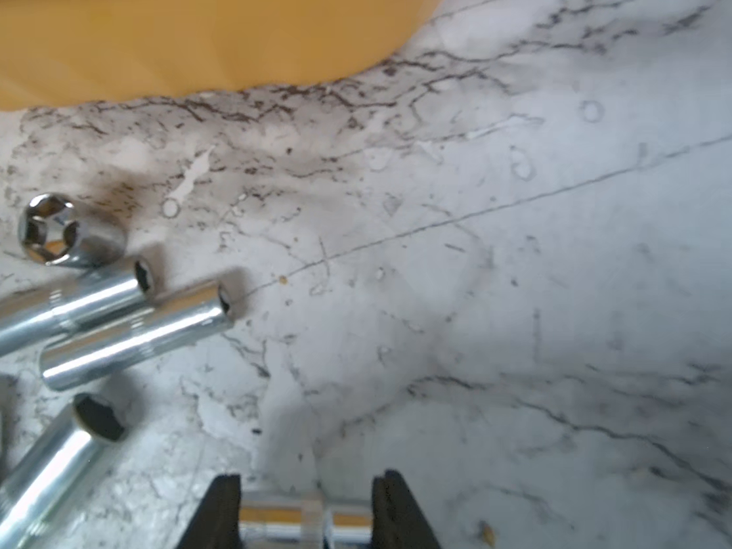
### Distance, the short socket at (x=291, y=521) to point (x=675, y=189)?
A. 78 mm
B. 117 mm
B

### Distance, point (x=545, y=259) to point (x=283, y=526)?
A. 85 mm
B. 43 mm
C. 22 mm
A

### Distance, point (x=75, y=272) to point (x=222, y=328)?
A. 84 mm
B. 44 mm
B

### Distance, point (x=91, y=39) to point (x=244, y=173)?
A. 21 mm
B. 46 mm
B

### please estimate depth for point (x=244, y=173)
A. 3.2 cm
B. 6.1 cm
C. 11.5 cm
C

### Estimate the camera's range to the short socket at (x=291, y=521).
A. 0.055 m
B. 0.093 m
B

